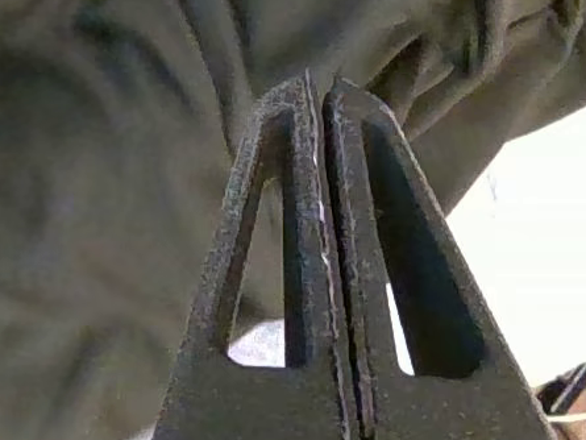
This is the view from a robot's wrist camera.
Can you estimate how far pixel <115, 330> is from pixel <361, 414>?
A. 14.8 centimeters B. 23.2 centimeters
B. 23.2 centimeters
what depth is pixel <115, 330> at
A. 54.4 centimeters B. 30.0 centimeters C. 16.6 centimeters D. 9.1 centimeters
B. 30.0 centimeters
Estimate the camera's range to pixel <543, 196>.
A. 30.7 centimeters B. 45.0 centimeters C. 65.9 centimeters
B. 45.0 centimeters
Pixel <397, 20> and pixel <536, 187>: which is further from the camera?
A. pixel <536, 187> B. pixel <397, 20>
A. pixel <536, 187>
From where the camera sits, does pixel <73, 355> lie nearer than pixel <361, 414>?
A. No B. Yes
A. No
What's the z-distance of pixel <149, 382> from the camera?
A. 32.4 centimeters B. 15.4 centimeters
A. 32.4 centimeters
